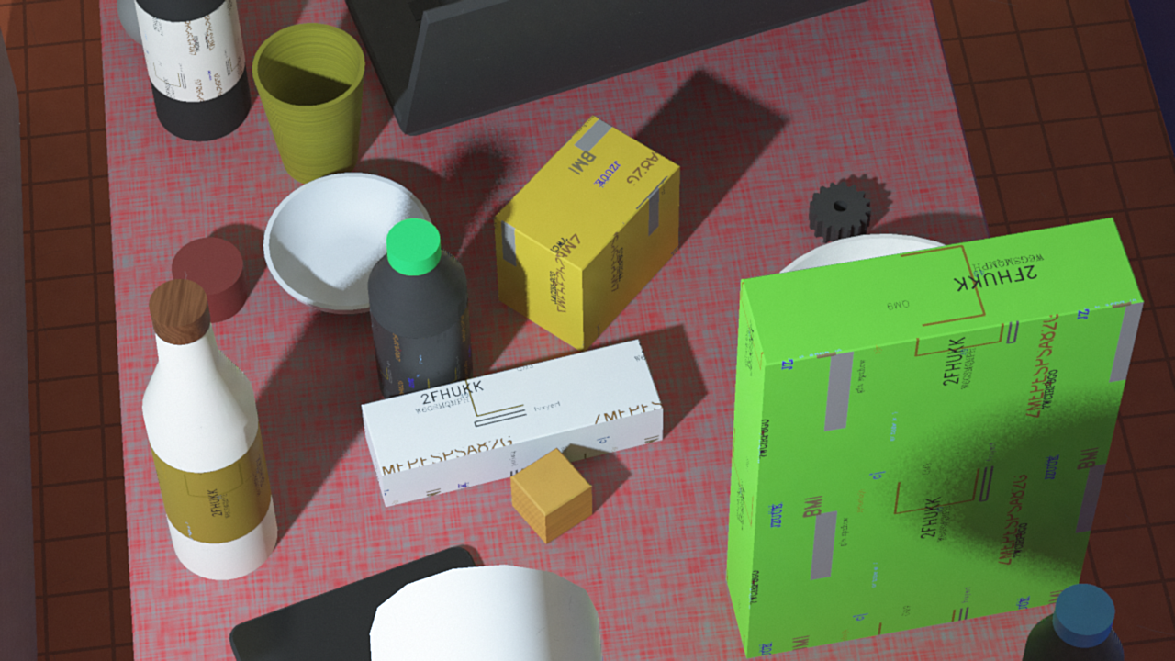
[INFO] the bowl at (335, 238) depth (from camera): 1.94 m.
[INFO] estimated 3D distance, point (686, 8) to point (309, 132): 0.24 m.
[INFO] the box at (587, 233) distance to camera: 1.84 m.
